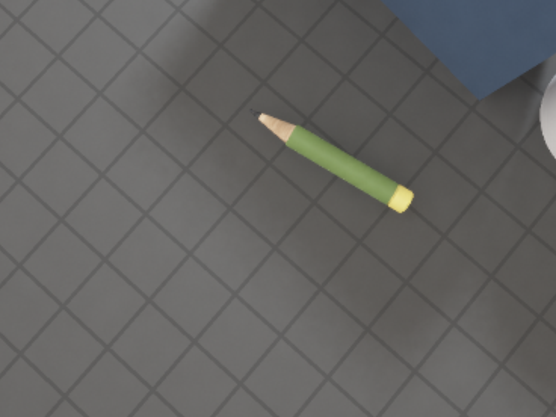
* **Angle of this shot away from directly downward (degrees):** 2
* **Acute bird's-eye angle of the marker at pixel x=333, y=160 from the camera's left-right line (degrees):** 31
